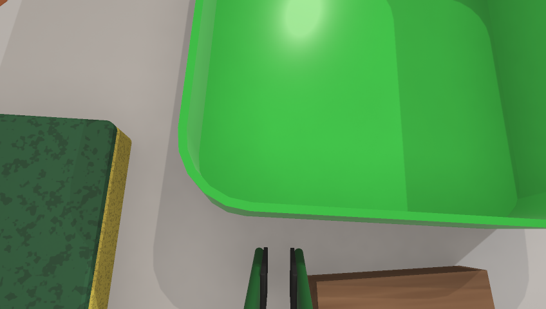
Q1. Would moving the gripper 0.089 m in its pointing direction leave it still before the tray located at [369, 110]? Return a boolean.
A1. false

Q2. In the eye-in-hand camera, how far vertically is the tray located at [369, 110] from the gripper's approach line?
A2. up by 0.079 m

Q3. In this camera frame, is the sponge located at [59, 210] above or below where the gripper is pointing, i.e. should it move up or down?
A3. up

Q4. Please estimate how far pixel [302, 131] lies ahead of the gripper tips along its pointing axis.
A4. roughly 0.034 m

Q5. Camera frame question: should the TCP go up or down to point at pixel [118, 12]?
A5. up

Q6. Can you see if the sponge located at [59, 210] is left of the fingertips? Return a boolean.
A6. true

